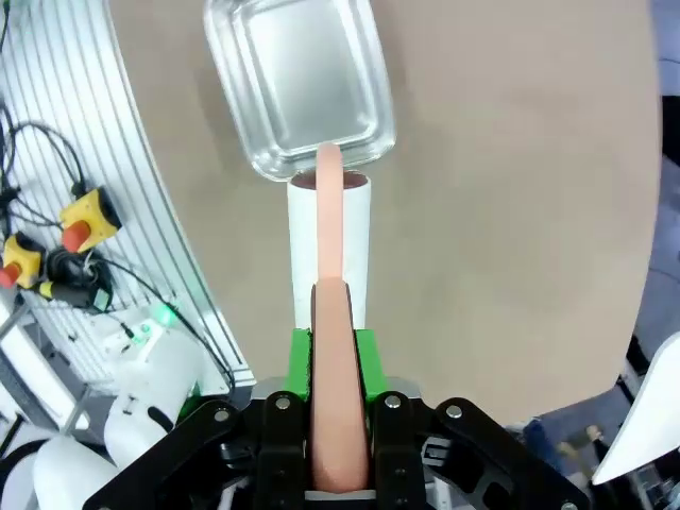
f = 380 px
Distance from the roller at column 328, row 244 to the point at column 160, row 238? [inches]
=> approximately 19.4 in
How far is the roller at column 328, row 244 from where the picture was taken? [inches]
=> approximately 7.0 in
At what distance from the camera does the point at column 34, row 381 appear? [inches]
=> approximately 28.6 in
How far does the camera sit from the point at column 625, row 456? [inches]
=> approximately 28.7 in
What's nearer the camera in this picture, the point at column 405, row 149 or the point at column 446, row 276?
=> the point at column 405, row 149
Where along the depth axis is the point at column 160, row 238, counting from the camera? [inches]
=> approximately 22.8 in
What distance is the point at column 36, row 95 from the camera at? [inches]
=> approximately 17.5 in
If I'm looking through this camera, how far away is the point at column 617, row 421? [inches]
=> approximately 77.4 in
